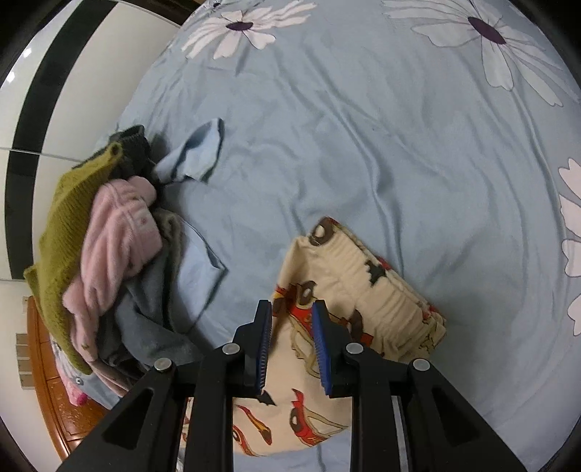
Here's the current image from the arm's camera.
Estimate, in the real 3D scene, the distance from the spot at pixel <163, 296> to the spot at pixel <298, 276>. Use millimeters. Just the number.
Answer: 170
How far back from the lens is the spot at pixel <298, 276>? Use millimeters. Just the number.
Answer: 164
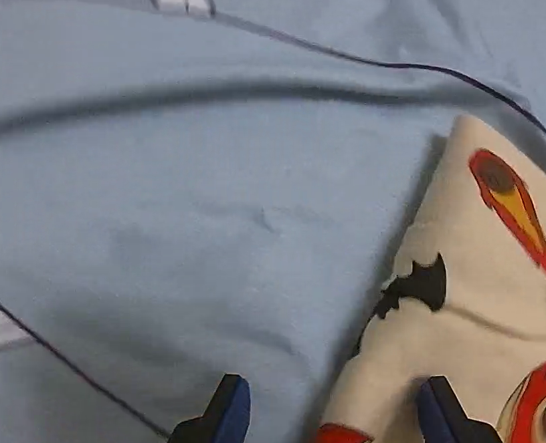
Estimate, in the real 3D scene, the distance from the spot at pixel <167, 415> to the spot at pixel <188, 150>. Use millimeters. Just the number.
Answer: 88
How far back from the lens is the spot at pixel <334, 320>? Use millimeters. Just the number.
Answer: 127
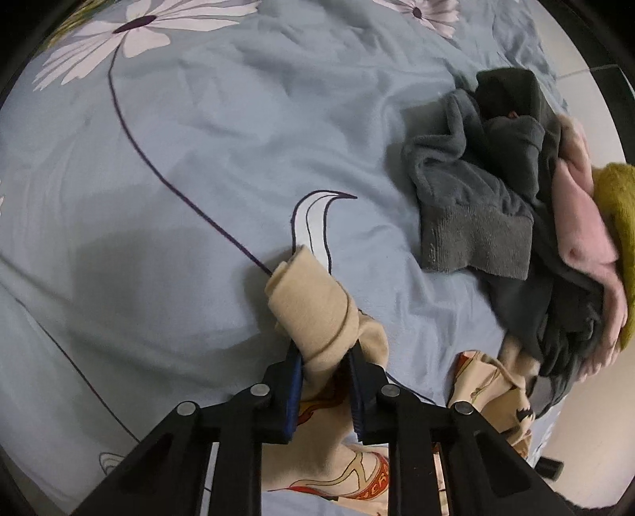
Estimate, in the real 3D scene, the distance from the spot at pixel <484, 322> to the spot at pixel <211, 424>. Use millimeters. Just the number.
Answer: 241
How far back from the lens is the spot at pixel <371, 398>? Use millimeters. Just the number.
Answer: 75
